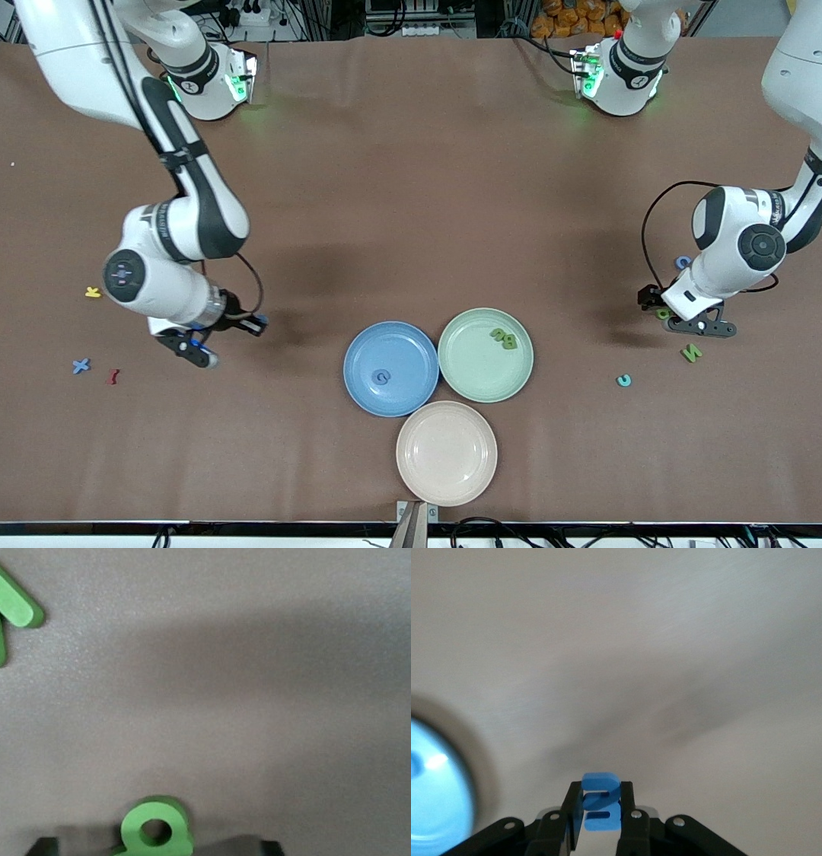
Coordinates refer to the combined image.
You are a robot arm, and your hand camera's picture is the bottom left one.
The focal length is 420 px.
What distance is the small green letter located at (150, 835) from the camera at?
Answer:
Its depth is about 0.15 m.
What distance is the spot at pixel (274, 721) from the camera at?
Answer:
Its depth is about 0.15 m.
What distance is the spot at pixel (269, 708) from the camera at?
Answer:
Its depth is about 0.15 m.
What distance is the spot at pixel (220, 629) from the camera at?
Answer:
Its depth is about 0.14 m.
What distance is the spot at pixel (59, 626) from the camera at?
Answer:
Its depth is about 0.14 m.
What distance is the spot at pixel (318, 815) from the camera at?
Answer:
Its depth is about 0.15 m.
